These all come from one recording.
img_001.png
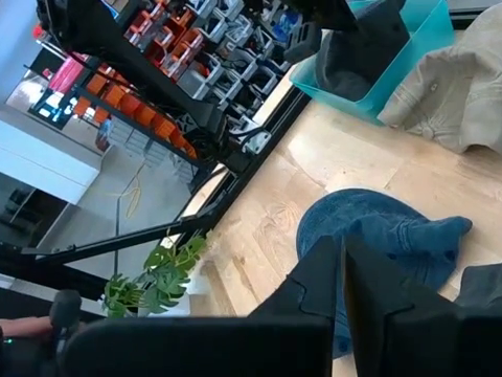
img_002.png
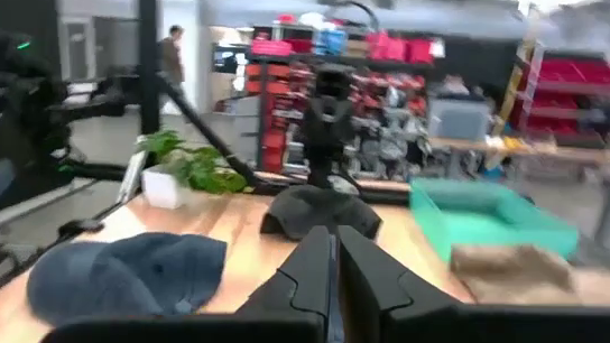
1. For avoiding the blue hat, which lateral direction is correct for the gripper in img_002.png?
Right
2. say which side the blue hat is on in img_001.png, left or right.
Right
